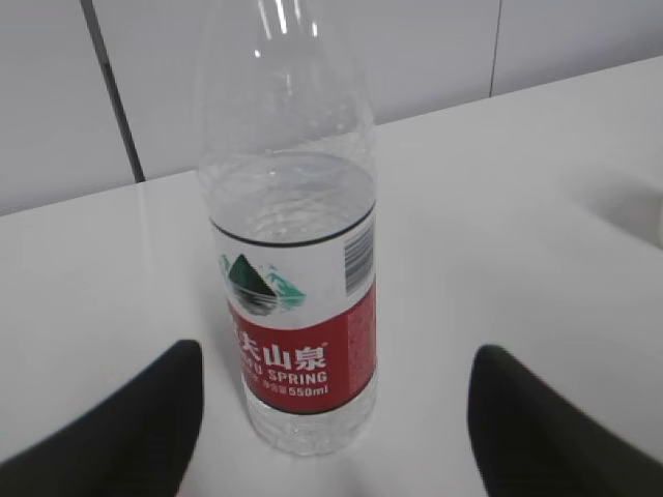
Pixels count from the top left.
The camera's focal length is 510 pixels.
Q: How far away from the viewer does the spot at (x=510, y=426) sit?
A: 3.6 inches
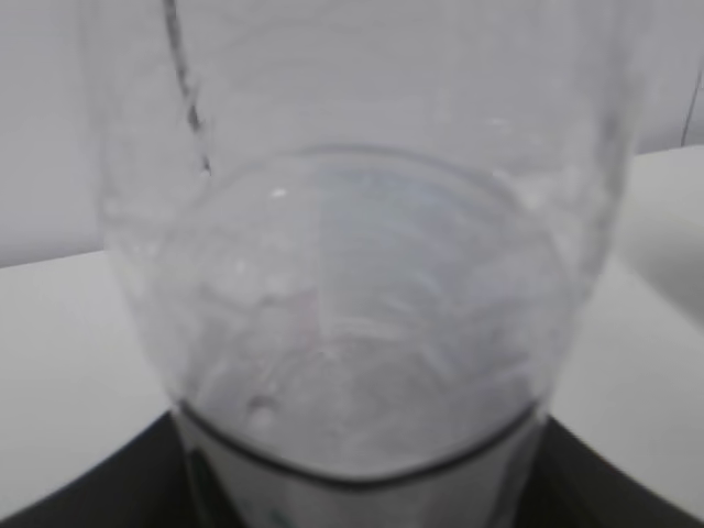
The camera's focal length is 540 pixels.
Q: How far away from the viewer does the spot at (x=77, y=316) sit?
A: 11.8 inches
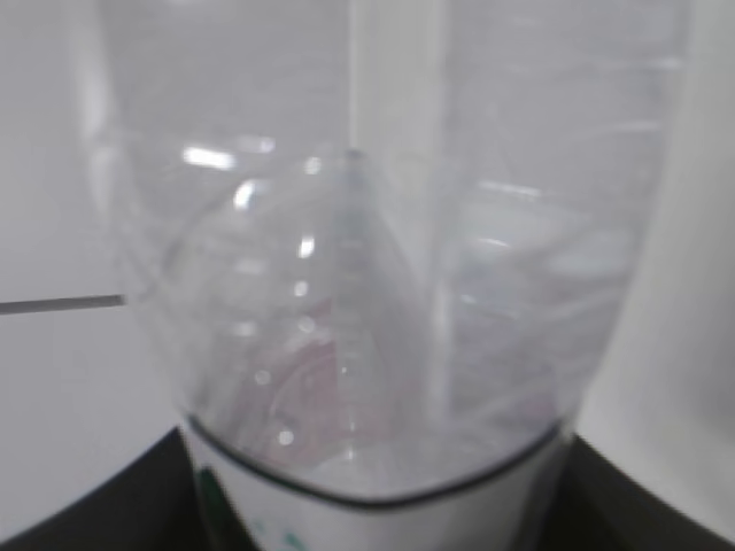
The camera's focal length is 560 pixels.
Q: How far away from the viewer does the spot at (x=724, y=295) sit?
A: 8.7 inches
